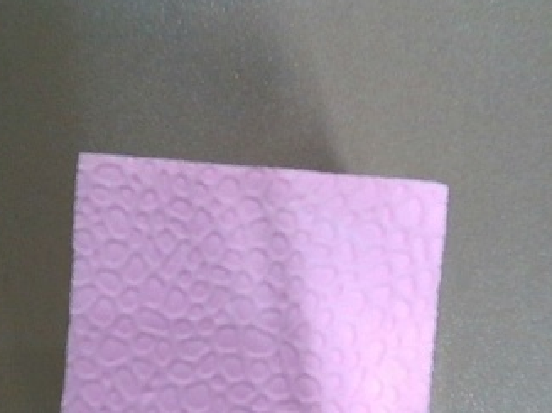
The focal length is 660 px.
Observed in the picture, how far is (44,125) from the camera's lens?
0.576ft

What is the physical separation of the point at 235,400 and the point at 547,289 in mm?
102

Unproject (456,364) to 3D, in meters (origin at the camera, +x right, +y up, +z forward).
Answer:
(0.047, -0.041, 0.166)

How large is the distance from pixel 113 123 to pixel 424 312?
105 millimetres

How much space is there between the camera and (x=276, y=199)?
4.01 inches

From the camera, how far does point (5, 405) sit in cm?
17.1

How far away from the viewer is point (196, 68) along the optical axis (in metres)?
0.17

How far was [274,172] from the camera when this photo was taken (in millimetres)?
103

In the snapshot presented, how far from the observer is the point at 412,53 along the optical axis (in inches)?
6.76

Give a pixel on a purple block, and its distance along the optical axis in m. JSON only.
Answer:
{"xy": [250, 349], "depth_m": 0.099}

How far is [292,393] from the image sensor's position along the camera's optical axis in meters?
0.10

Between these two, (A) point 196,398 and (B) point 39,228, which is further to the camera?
(B) point 39,228

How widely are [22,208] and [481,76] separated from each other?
12.5 centimetres

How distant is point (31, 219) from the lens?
17.4cm

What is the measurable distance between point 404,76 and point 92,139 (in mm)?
83

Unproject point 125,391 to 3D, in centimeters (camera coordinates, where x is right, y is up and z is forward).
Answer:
(-2.3, -2.8, 9.8)

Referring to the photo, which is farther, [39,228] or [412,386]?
[39,228]
